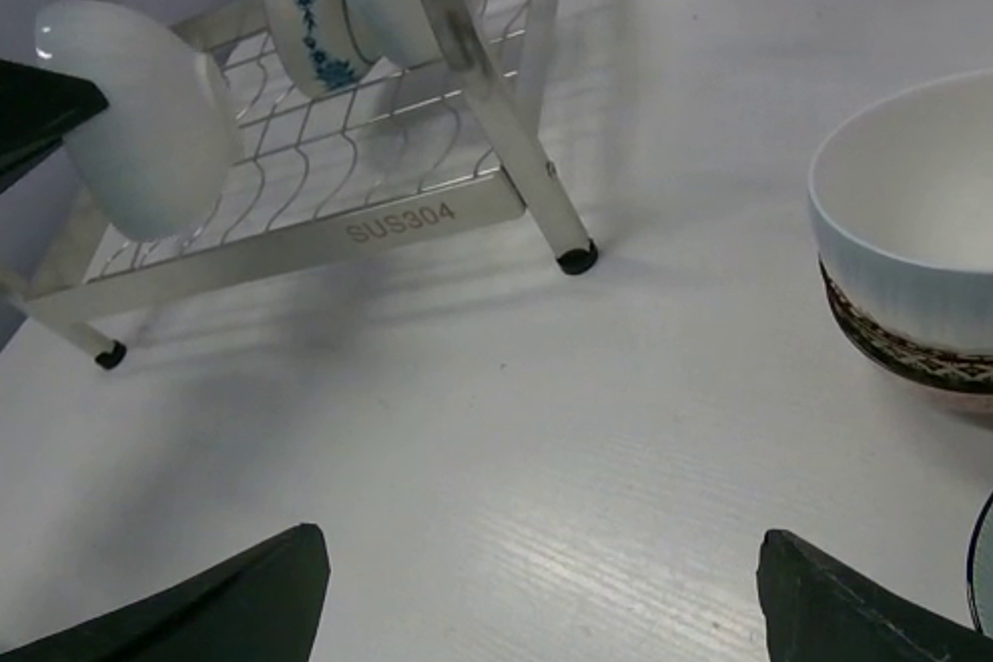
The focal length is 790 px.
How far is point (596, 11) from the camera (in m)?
0.55
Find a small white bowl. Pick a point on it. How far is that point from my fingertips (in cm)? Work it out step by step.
Where the fingertips would meet: pixel (537, 547), depth ≈ 14.9 cm
Small white bowl: pixel (155, 159), depth ≈ 38.4 cm
Ahead = object depth − fingertip depth = 38.4 − 14.9 = 23.5 cm
Right of the fingertips ≈ -19.6 cm
Down from the fingertips ≈ -16.0 cm
Total distance = √(ahead² + right² + down²) = √(23.5² + (-19.6)² + (-16.0)²) = 34.5 cm
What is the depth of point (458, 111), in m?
0.56
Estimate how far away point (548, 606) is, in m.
0.35
